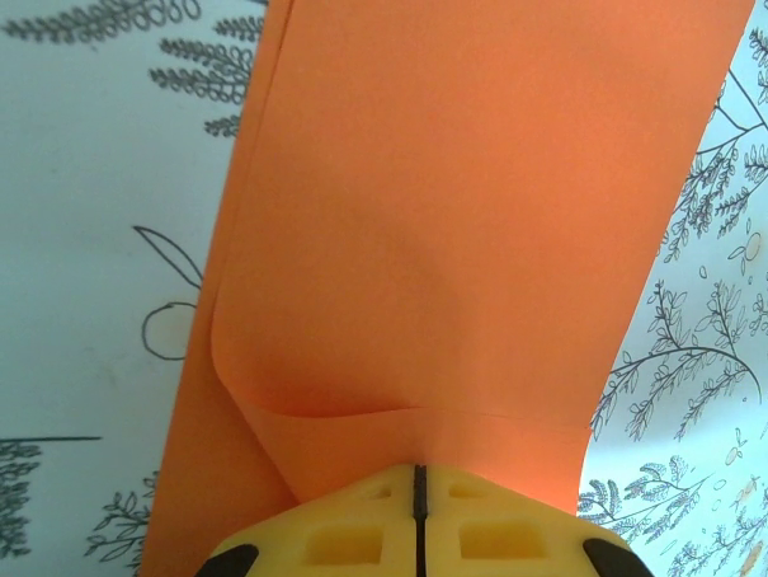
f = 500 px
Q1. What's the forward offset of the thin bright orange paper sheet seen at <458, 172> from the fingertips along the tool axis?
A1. 0.012 metres

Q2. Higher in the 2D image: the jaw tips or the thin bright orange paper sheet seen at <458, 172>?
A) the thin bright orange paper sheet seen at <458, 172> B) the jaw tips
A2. A) the thin bright orange paper sheet seen at <458, 172>

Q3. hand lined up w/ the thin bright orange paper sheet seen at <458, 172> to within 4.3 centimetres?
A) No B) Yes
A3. A) No

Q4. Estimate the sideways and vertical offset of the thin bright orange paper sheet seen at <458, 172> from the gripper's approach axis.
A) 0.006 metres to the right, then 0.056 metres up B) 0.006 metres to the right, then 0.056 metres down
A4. A) 0.006 metres to the right, then 0.056 metres up

